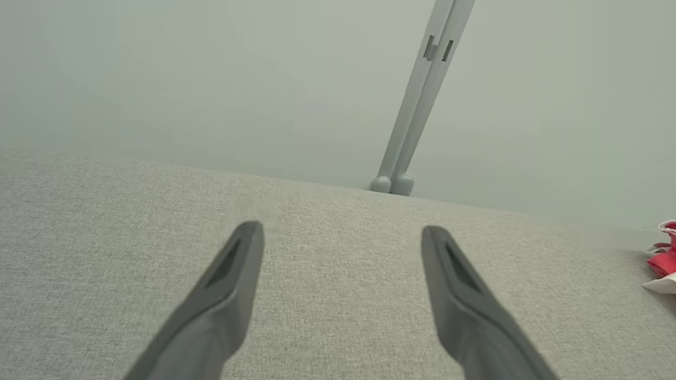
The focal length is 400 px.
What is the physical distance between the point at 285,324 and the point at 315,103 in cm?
46.3

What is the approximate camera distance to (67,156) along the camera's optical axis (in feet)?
1.152

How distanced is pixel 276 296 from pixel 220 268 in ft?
0.574

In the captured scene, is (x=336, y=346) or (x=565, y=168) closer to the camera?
(x=336, y=346)

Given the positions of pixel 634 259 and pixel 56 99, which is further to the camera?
pixel 56 99

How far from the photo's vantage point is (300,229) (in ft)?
1.064

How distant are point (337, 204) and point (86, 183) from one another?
21.3cm

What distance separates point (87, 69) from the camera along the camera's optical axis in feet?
1.741

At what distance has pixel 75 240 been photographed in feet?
0.835

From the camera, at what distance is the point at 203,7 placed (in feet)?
1.757

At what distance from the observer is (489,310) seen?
0.076m

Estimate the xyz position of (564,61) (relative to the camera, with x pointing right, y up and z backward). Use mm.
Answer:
(403, 229, -722)

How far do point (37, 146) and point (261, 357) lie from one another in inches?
21.32

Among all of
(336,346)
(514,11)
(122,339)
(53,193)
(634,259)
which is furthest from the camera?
(514,11)

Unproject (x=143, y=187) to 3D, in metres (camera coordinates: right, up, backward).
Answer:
(-0.163, 0.003, -0.329)

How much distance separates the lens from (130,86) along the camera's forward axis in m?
0.556

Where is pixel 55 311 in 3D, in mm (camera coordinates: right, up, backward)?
(-155, -67, -207)

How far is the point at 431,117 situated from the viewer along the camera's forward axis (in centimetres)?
71.8

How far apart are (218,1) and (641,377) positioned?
59.9cm

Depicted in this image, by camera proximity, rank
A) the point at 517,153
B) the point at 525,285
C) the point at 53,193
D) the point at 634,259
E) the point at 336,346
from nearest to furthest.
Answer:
the point at 336,346 → the point at 53,193 → the point at 525,285 → the point at 634,259 → the point at 517,153

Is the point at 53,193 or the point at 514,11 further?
the point at 514,11

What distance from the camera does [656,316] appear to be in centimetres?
34.2

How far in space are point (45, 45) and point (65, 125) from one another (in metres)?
0.110
